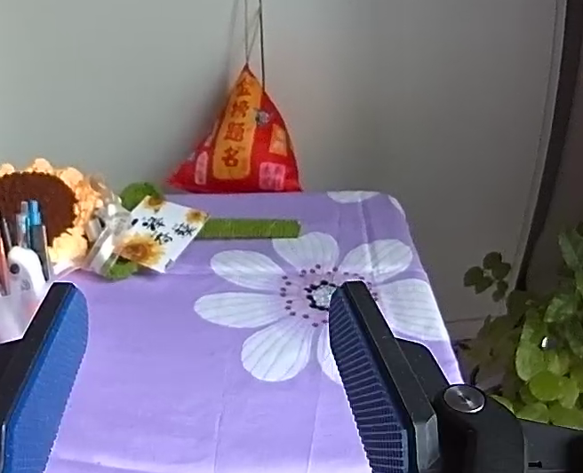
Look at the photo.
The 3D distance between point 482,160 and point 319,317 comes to 0.583m.
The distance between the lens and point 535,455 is 0.079m.
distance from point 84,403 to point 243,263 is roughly 0.246m
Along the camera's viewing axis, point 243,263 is 0.614m out.
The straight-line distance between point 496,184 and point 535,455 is 0.999m.
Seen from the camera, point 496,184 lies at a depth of 1.004m.
